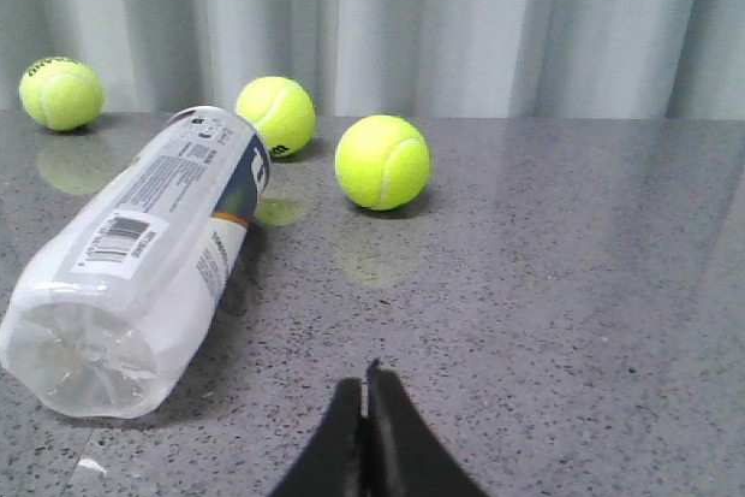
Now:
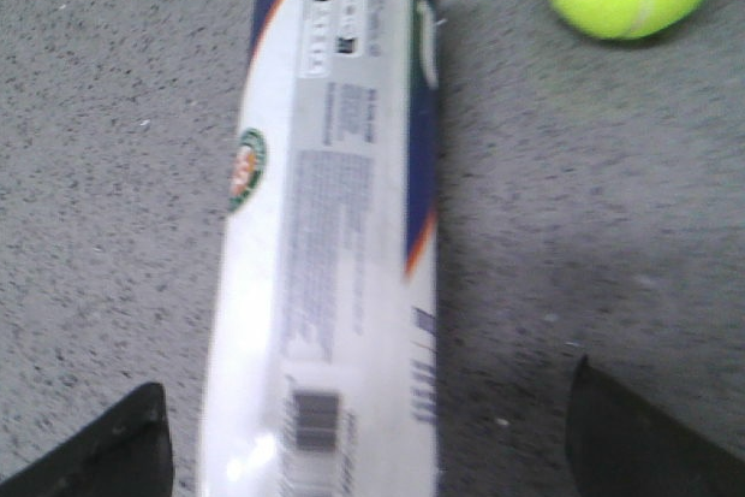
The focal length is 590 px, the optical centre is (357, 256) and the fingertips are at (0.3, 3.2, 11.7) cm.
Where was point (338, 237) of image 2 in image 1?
[172, 180]
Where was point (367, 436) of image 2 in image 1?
[161, 242]
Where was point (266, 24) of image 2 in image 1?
[159, 131]
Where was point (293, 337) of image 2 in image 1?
[125, 202]
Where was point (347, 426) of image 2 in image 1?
[148, 234]
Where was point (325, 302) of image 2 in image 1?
[152, 195]
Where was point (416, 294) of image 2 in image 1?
[218, 229]
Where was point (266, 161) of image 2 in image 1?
[137, 161]
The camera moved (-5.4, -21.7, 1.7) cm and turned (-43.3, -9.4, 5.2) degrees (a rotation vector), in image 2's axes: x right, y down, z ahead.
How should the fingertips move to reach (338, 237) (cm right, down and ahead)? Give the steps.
Same point in image 1: (172, 180)
Lens distortion: small
Corrected for the turn = (172, 180) rotated by (43.3, 9.4, -5.2) degrees = (175, -411)
Shift in y = -411 - 237 = -648 px
Pixels from centre = -411 - 256 = -667 px
Depth = (focal length * move down - pixels from centre * move ahead) / shift = (590 * (-21.7) - (-667) * 1.7) / (-648) = (-12803 - (-1133.9)) / (-648) = -11669.1 / (-648) = 18.0 cm
Right of the camera = (x - centre x) * depth / focal length = (338 - 357) * 18.0 / 590 = -0.6 cm
Down from the camera = (y - centre y) * depth / focal length = (237 - 256) * 18.0 / 590 = -0.6 cm
Offset = (right, down, depth) - fingertips = (-0.6, -0.6, 18.0) - (0.3, 3.2, 11.7) = (-0.9, -3.8, 6.3) cm
Between the fingers? no
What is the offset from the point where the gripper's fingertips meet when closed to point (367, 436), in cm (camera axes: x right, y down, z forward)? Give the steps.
Same point in image 1: (161, 242)
Lens distortion: small
Corrected for the turn = (161, 242) rotated by (43.3, 9.4, -5.2) degrees = (190, -286)
Shift in y = -286 - 436 = -722 px
Pixels from centre = -286 - 256 = -542 px
Depth = (focal length * move down - pixels from centre * move ahead) / shift = (590 * (-21.7) - (-542) * 1.7) / (-722) = (-12803 - (-921.4)) / (-722) = -11881.6 / (-722) = 16.5 cm
Right of the camera = (x - centre x) * depth / focal length = (367 - 357) * 16.5 / 590 = 0.3 cm
Down from the camera = (y - centre y) * depth / focal length = (436 - 256) * 16.5 / 590 = 5.0 cm
Offset = (right, down, depth) - fingertips = (0.3, 5.0, 16.5) - (0.3, 3.2, 11.7) = (0.0, 1.8, 4.8) cm
Between the fingers? no
